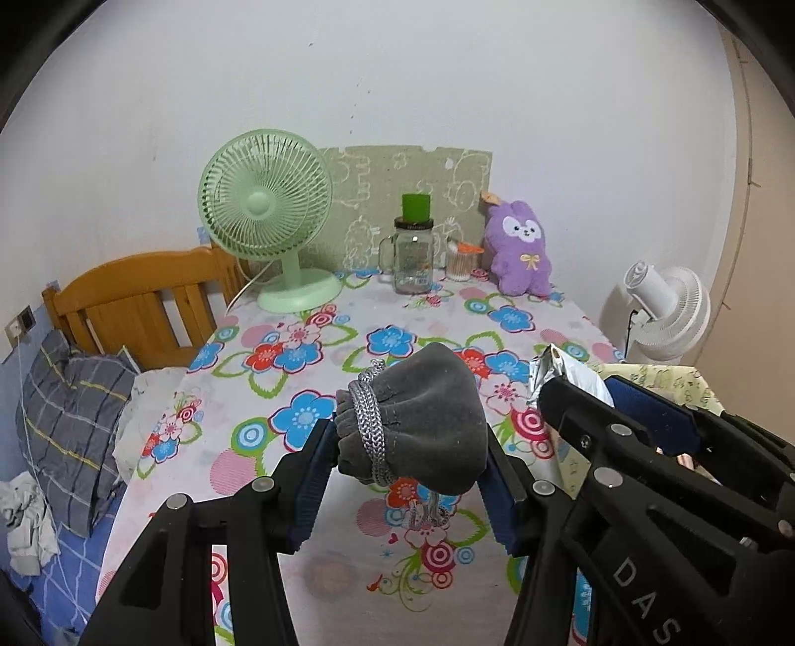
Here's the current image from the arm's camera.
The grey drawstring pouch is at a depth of 3.9in.
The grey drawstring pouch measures 2.1in across.
